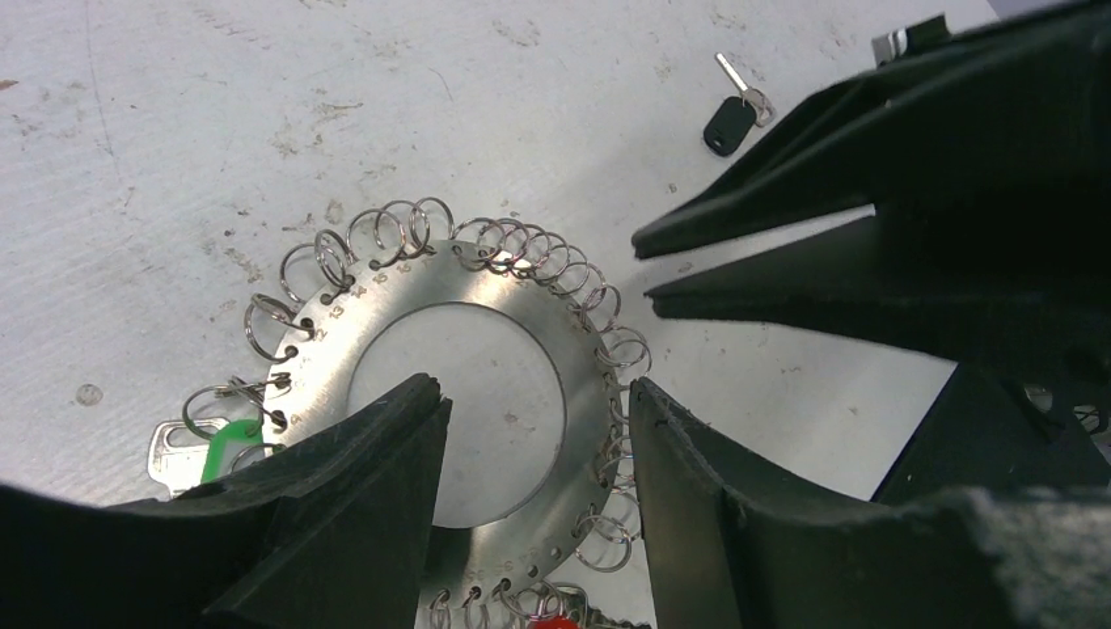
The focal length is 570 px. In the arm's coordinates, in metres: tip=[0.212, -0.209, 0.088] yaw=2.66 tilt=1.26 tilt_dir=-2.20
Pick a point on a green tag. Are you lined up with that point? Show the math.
Green tag: pixel (241, 435)
Going straight down, the gripper lands at: (453, 428)
Gap right in the picture: about -0.072 m
Gap up in the picture: about -0.008 m
Picture right, in the arm's axes = (cos(yaw), sin(yaw)) = (cos(2.66), sin(2.66)) = (-0.886, 0.463)
Picture up, in the arm's axes = (-sin(yaw), cos(yaw)) = (-0.463, -0.886)
Move = gap right * picture right + gap up * picture up = -0.072 * (-0.886, 0.463) + (-0.008) * (-0.463, -0.886) = (0.067, -0.026) m
Goal = tip + move = (0.212, -0.209) + (0.067, -0.026) = (0.279, -0.235) m
Distance to move = sqrt(0.067^2 + (-0.026)^2) = 0.072 m
Lined up (within 0.02 m)? 0.072 >= 0.02, so no
